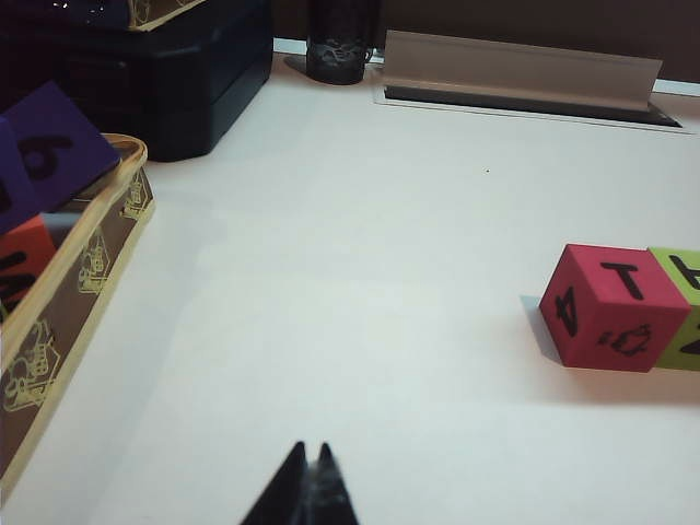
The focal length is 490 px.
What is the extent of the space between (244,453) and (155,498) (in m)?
0.038

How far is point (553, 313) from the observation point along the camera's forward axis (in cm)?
30.1

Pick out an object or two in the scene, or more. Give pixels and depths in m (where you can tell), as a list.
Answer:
- yellow-rimmed box [93, 257]: 0.272 m
- green block [685, 348]

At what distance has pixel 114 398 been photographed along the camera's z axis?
9.29 inches

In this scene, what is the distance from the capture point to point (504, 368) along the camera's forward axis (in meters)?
0.276

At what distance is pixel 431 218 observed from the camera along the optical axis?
39.3 cm

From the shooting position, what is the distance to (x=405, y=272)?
1.097 feet

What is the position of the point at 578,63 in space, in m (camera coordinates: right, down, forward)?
(0.288, -0.263, 0.657)

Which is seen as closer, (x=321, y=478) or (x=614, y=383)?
(x=321, y=478)

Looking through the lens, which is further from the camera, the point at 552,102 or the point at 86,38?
the point at 552,102

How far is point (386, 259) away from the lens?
0.344m

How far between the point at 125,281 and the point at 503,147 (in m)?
0.387

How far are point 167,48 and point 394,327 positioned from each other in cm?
27.0

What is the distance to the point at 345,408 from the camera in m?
0.245

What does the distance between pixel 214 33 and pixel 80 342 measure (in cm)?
28.3

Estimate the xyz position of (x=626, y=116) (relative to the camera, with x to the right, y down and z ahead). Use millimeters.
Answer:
(336, -186, 630)

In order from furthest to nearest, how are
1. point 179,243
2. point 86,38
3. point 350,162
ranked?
1. point 350,162
2. point 86,38
3. point 179,243

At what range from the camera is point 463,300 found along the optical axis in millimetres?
318
